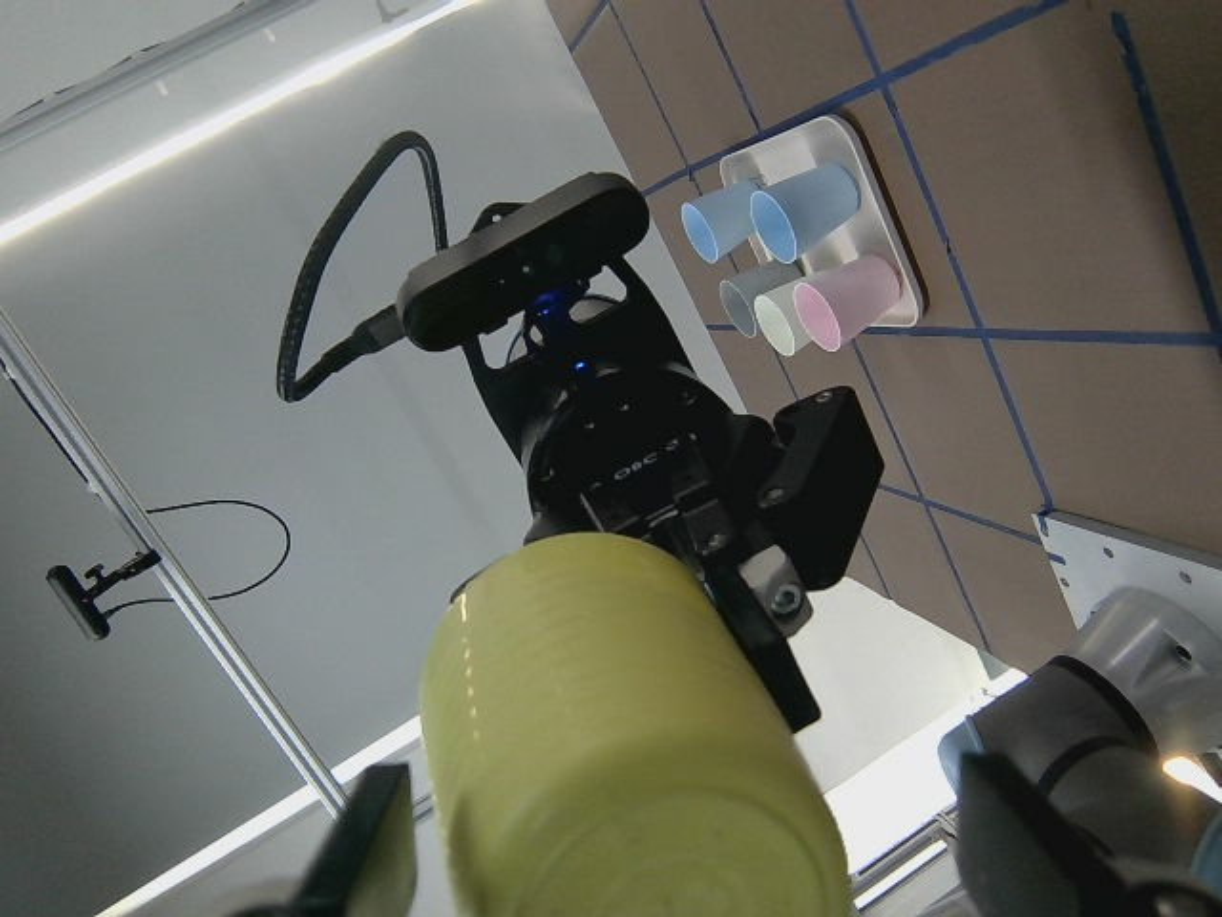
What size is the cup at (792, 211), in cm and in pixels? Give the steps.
Real span ≈ 10.1 cm
Edge pixels: (760, 237), (846, 170)
Apparent span = √((846 − 760)² + (237 − 170)²) = 109 px
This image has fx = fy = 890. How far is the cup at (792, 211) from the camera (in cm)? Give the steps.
Depth = focal length × real span / apparent span = 890 × 10.1 / 109 = 82.5 cm
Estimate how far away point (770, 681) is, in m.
0.177
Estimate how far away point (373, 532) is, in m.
1.959
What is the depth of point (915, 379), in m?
0.951
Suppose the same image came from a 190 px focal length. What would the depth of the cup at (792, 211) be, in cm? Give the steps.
Depth = focal length × real span / apparent span = 190 × 10.1 / 109 = 17.6 cm
